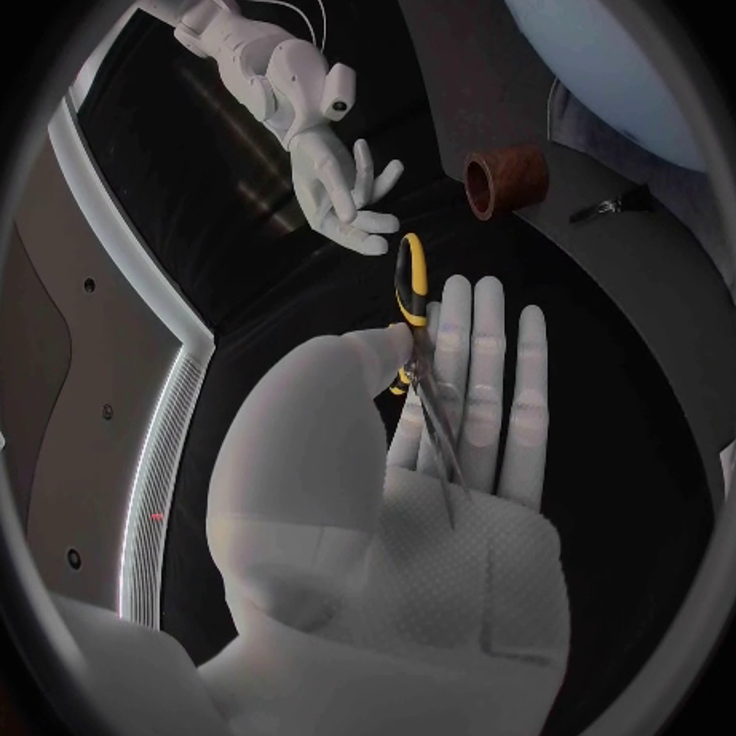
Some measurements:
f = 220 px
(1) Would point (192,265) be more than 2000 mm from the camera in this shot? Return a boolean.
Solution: False
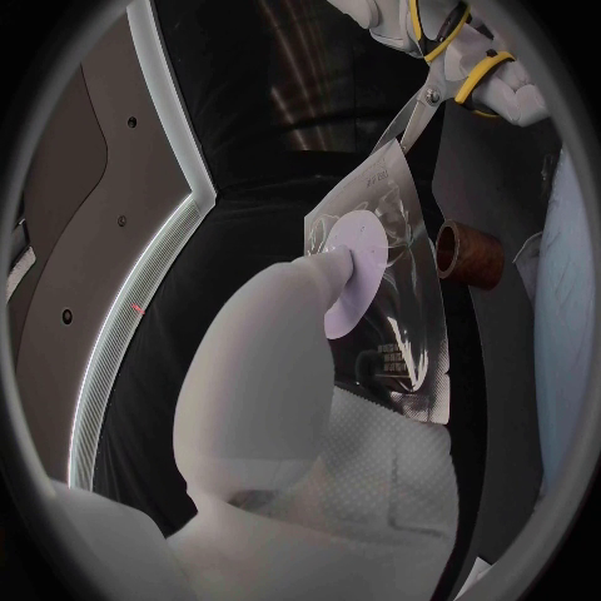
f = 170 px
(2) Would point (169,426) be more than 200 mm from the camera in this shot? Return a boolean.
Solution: True
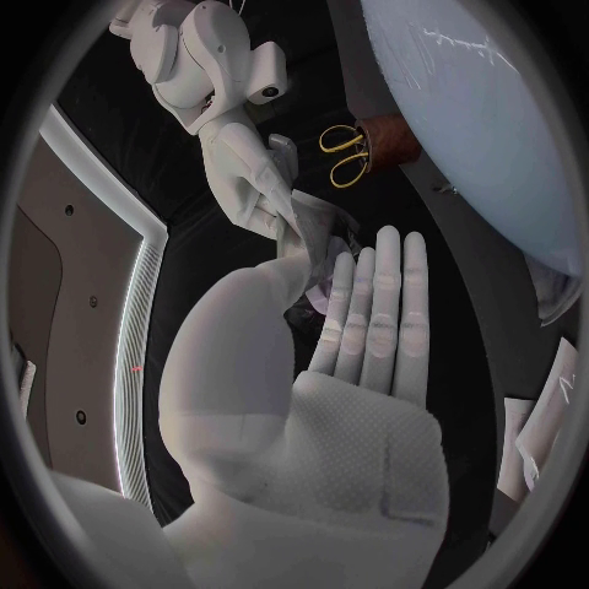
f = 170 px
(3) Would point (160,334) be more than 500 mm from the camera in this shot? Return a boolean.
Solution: True
